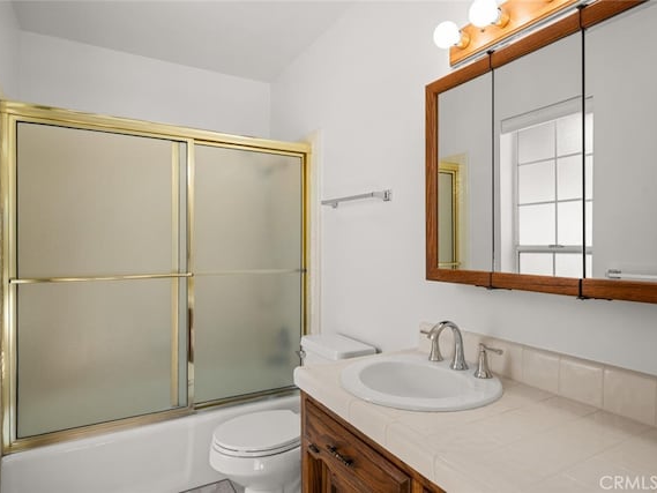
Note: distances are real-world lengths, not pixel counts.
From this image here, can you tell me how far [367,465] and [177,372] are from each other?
4.86ft

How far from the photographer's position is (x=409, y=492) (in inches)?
35.7

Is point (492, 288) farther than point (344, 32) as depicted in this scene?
No

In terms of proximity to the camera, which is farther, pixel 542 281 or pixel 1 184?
pixel 1 184

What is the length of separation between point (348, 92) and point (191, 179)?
945mm

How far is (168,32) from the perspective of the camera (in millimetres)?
2373

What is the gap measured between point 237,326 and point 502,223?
1617mm

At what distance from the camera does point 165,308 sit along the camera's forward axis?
2178 millimetres

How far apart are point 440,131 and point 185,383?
1.80 m

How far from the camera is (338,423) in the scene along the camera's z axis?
117 cm

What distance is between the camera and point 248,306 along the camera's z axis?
240 cm

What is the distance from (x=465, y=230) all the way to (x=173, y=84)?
7.55ft

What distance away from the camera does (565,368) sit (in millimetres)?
1104

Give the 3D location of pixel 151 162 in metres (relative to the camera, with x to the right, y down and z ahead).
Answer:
(-0.91, -0.43, 2.14)

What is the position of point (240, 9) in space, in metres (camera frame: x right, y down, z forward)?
(-0.45, -1.22, 2.13)

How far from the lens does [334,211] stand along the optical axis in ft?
7.38

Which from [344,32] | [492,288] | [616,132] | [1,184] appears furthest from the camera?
[344,32]

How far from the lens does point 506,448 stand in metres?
0.82

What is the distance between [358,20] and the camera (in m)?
2.03

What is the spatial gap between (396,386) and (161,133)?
170 centimetres

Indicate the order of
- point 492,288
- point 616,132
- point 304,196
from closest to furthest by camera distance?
1. point 616,132
2. point 492,288
3. point 304,196

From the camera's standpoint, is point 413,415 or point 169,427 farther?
point 169,427

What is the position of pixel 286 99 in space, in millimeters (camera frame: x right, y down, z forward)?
(-283, -1003, 2826)
